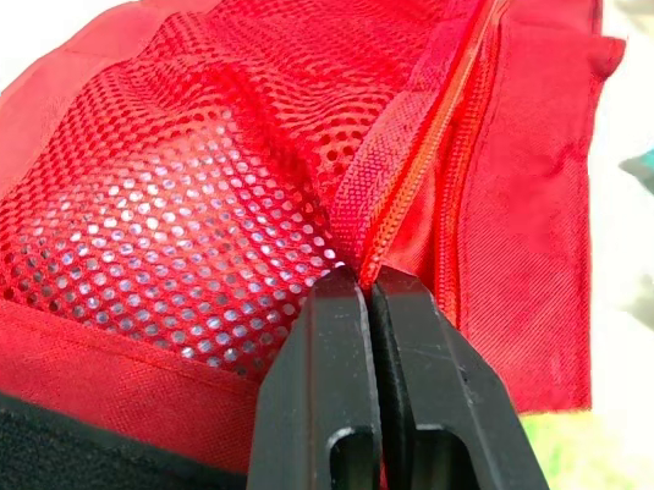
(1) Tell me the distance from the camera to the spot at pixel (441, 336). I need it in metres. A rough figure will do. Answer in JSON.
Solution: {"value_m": 0.07}
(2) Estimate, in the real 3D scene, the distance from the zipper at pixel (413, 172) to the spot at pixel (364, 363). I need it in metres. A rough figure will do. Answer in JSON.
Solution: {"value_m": 0.05}
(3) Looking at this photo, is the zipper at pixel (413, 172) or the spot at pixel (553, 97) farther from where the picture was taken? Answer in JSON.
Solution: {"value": "spot at pixel (553, 97)"}
